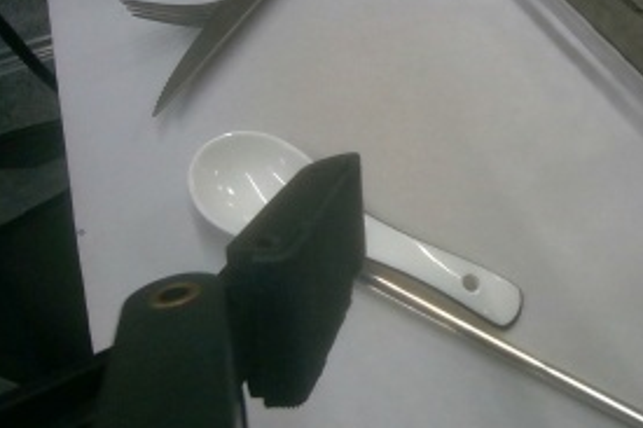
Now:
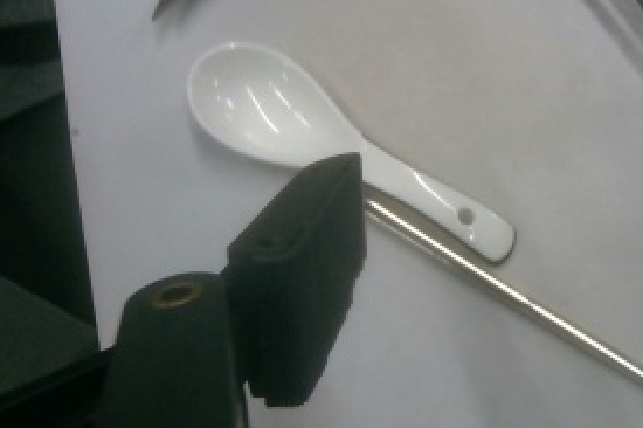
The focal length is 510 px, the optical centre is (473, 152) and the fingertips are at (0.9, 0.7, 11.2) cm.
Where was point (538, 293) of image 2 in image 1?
[552, 355]
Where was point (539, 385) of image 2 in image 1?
out of view
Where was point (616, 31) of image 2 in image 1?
[601, 82]
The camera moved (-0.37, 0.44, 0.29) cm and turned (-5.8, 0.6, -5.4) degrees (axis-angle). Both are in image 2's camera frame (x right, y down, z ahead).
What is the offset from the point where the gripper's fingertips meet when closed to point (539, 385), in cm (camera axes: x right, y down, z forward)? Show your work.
Match in image 1: out of view, so can't triangulate
Depth by eye ≈ 16.5 cm
Right of the camera = (x - centre x) · depth / focal length = (539 - 473) · 16.5 / 510 = 2.1 cm
Down from the camera = (y - centre y) · depth / focal length = (385 - 152) · 16.5 / 510 = 7.5 cm
From the fingertips = (right, down, depth) - fingertips = (2.1, 7.5, 16.5) - (0.9, 0.7, 11.2) = (1.2, 6.8, 5.3) cm
If I closed now, would that point be between the fingertips? no
